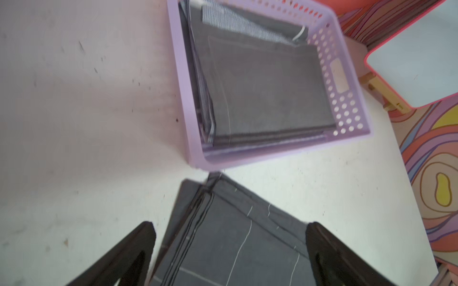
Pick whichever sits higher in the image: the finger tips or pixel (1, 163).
pixel (1, 163)

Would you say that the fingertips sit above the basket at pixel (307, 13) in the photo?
no

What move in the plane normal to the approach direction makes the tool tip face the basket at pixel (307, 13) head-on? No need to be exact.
0.16 meters to the right / 0.16 meters up

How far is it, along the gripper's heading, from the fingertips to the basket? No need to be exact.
about 0.33 meters

